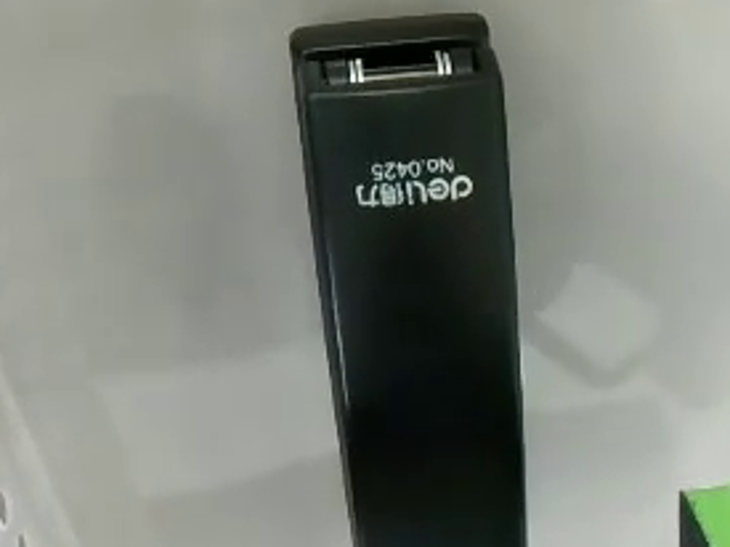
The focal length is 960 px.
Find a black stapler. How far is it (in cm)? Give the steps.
Location: (415, 399)
Edges: (329, 377), (519, 356)
Apparent span = sqrt((519 - 329)^2 + (377 - 356)^2) = 191 px
Real span: about 2.8 cm
Depth = focal length * real span / apparent span = 960 * 2.8 / 191 = 14.1 cm
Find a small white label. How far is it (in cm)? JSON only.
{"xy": [603, 319], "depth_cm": 19.0}
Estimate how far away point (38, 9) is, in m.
0.15
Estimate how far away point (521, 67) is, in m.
0.16
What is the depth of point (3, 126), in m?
0.16
